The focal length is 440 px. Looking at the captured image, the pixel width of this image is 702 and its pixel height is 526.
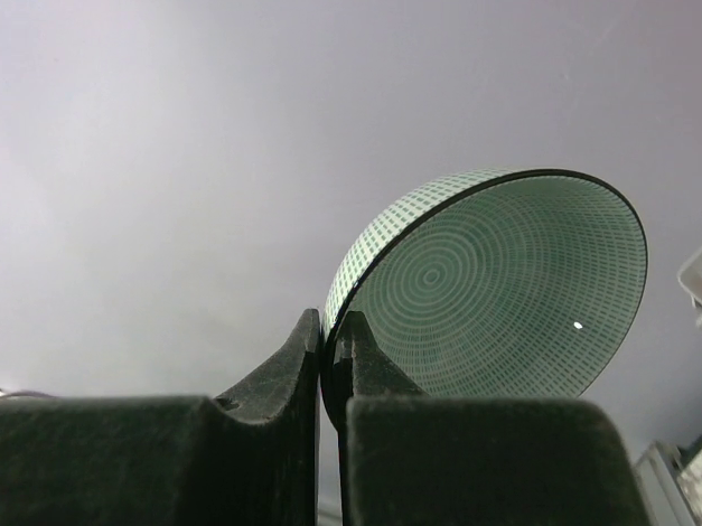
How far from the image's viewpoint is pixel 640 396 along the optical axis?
455 mm

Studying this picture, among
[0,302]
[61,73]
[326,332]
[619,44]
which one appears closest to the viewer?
[326,332]

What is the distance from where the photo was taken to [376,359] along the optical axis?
9.9cm

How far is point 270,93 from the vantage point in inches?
16.15

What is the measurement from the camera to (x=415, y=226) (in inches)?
4.60

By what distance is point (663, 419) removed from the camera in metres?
0.46

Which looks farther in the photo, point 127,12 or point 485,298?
point 127,12

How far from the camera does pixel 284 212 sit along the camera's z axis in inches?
18.11

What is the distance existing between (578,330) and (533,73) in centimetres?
26.4

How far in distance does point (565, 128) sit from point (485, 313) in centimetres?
25.6

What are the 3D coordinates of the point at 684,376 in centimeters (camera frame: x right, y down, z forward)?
(33.4, 11.4, 43.3)

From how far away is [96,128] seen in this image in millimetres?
473

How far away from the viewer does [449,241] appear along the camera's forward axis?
164mm

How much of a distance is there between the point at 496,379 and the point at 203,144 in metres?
0.38

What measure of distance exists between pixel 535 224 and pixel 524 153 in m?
0.25

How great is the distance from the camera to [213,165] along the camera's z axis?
45.7 cm

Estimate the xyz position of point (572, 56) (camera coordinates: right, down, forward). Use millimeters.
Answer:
(174, -162, 341)

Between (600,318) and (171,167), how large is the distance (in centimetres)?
43.7

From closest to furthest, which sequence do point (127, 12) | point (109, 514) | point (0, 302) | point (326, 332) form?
point (109, 514)
point (326, 332)
point (127, 12)
point (0, 302)

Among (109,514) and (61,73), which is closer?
(109,514)

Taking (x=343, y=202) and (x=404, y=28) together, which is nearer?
(x=404, y=28)

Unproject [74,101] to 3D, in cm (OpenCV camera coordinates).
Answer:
(-29.5, -17.2, 46.7)

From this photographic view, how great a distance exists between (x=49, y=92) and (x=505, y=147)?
47.4cm
